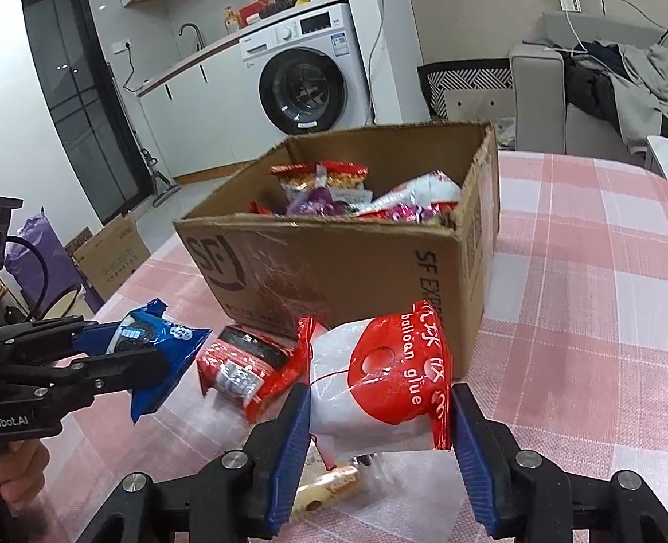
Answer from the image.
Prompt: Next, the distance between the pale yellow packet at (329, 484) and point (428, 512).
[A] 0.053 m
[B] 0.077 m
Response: [A] 0.053 m

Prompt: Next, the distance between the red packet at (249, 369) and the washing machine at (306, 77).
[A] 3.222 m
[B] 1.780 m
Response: [B] 1.780 m

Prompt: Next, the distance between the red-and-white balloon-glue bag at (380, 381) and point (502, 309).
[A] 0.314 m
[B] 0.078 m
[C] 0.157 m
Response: [C] 0.157 m

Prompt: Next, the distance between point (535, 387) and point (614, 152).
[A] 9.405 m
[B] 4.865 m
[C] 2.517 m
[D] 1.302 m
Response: [D] 1.302 m

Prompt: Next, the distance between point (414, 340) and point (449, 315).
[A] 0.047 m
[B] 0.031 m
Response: [A] 0.047 m

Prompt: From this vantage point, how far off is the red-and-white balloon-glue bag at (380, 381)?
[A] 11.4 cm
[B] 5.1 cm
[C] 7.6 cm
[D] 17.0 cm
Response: [A] 11.4 cm

